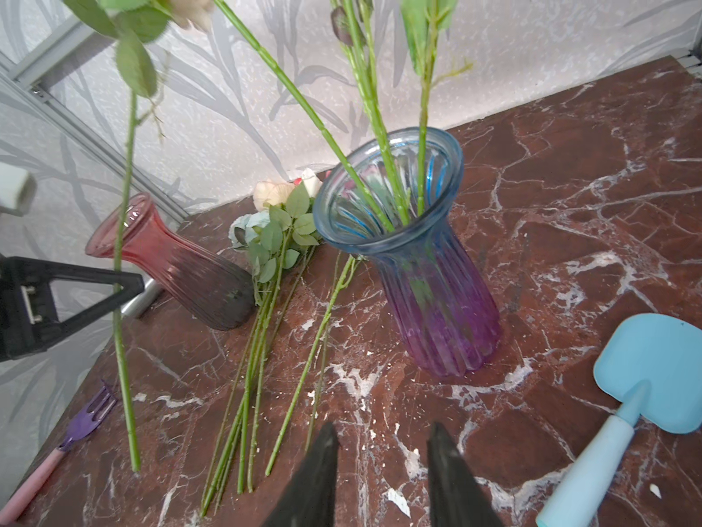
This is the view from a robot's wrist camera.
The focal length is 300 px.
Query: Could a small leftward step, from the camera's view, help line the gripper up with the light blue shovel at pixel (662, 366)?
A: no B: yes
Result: A: no
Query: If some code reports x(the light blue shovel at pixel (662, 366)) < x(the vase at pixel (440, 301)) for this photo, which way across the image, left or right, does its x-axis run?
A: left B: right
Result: A: left
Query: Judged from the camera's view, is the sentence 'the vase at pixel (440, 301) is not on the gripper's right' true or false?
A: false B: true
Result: A: false
